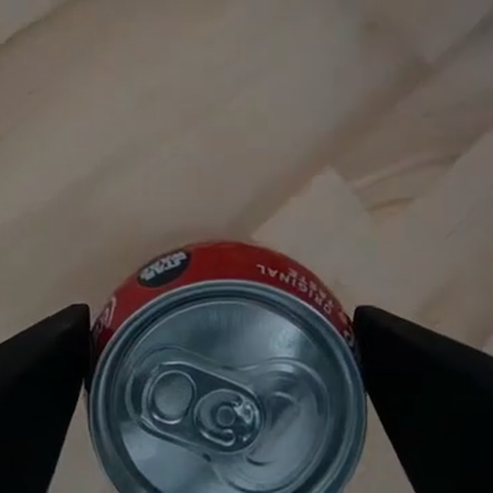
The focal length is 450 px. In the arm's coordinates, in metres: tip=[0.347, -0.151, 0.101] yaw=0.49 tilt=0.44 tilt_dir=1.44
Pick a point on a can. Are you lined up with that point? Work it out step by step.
Can: pixel (225, 377)
Going straight down, the gripper lands at: (224, 327)
Error right in the image ≈ -0.007 m
Error up in the image ≈ -0.007 m
Image right, in the arm's axes = (cos(yaw), sin(yaw)) = (cos(0.49), sin(0.49)) = (0.882, 0.471)
Image up, in the arm's axes = (-sin(yaw), cos(yaw)) = (-0.471, 0.882)
Move = error right × image right + error up × image up = -0.007 × (0.882, 0.471) + (-0.007) × (-0.471, 0.882) = (-0.003, -0.009) m
Goal = tip + move = (0.347, -0.151) + (-0.003, -0.009) = (0.344, -0.160) m
Distance to move = √((-0.003)² + (-0.009)²) = 0.009 m
Lined up (within 0.02 m)? 0.009 < 0.02, so yes
